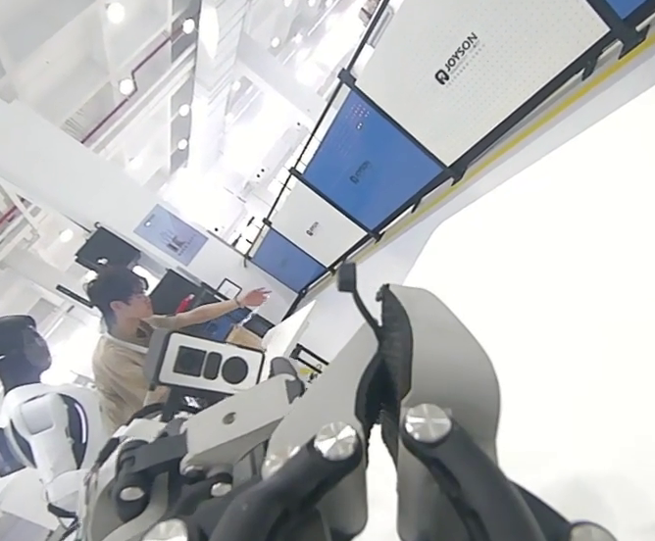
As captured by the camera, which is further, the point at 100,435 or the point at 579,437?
the point at 100,435

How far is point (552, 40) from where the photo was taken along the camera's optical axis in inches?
88.16

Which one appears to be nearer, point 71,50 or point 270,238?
point 270,238

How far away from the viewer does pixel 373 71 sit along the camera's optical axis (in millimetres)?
2992

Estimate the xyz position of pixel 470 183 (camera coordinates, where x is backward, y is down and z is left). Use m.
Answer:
(-2.899, -0.568, -0.989)

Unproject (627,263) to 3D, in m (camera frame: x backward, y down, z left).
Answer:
(-0.291, -0.006, -0.218)

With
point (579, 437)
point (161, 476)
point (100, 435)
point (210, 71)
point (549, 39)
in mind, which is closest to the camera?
point (161, 476)

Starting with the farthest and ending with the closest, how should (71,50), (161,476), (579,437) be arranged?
(71,50)
(579,437)
(161,476)

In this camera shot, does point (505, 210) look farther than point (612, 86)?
No

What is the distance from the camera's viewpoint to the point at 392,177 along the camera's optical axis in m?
3.618

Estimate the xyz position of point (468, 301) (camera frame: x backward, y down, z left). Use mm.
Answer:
(-473, 34, -163)

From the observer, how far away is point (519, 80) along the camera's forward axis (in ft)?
8.149

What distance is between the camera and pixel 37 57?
552.6cm

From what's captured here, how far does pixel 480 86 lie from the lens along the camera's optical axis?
2642 millimetres

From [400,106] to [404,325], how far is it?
3198 millimetres

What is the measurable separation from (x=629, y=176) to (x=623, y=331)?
170 millimetres

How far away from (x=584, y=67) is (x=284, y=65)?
16.357 ft

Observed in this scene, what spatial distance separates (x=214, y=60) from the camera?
6.395 metres

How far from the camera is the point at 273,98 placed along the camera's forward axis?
6628 mm

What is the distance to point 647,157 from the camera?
34.7 centimetres

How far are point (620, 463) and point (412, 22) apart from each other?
2838 mm

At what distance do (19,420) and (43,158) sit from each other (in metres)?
4.365

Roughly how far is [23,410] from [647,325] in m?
1.675
